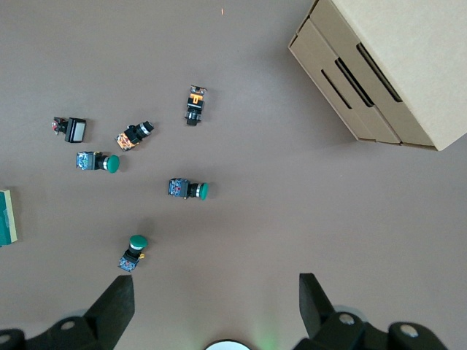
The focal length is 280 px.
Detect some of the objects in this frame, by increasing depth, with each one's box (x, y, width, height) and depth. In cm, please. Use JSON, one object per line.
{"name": "beige drawer cabinet", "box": [289, 0, 178, 150], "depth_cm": 32.6}
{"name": "teal box", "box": [0, 190, 18, 56], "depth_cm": 61.1}

